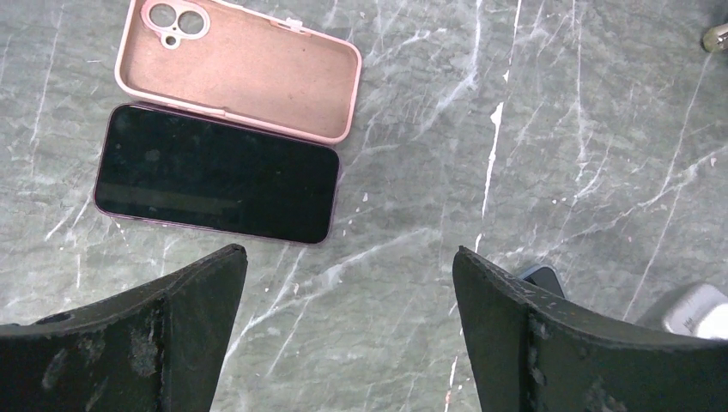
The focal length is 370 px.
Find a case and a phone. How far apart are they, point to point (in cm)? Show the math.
Case: pixel (258, 72), depth ≈ 25.6 cm
Phone: pixel (196, 172), depth ≈ 23.9 cm
Gap in the image plane ≈ 7.9 cm
Depth gap = 25.6 − 23.9 = 1.7 cm
Distance = √(gap in the image plane² + depth gap²) = √(7.9² + 1.7²) = 8.1 cm
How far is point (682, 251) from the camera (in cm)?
36.6
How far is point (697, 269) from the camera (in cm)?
37.0
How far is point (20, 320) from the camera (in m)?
0.217
